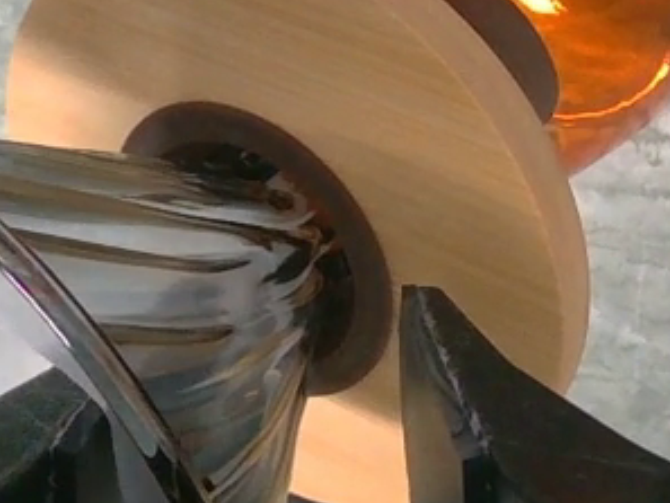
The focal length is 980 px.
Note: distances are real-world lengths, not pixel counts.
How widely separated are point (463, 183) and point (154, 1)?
6.0 cm

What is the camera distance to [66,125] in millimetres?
185

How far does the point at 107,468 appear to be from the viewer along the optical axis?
9.4 cm

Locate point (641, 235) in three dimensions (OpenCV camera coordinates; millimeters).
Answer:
(93, -5, 298)

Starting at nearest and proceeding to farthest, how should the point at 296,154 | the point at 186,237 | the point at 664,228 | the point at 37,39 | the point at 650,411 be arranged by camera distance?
the point at 186,237 < the point at 296,154 < the point at 37,39 < the point at 664,228 < the point at 650,411

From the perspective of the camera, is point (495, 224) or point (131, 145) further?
point (131, 145)

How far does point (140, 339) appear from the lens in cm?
11.5

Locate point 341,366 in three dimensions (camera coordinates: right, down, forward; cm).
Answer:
(0.1, 2.0, 17.8)

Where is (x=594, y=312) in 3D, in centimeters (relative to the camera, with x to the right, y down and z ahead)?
(8.5, 2.0, 32.2)

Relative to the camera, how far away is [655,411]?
330 millimetres

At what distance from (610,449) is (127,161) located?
91 mm

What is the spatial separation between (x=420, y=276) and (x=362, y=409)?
37 mm

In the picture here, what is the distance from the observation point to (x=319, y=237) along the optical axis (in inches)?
6.47

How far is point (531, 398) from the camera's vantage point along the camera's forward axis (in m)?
0.10

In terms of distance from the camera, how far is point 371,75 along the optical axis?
0.14 meters

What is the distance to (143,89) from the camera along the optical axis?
0.17m

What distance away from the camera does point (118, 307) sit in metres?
0.12

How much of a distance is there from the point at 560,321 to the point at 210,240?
0.05 m

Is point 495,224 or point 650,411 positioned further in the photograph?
point 650,411

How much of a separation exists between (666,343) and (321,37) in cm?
21.0

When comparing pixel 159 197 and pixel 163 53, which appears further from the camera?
pixel 163 53

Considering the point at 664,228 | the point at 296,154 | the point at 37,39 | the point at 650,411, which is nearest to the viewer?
the point at 296,154

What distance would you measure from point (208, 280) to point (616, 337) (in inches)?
8.65
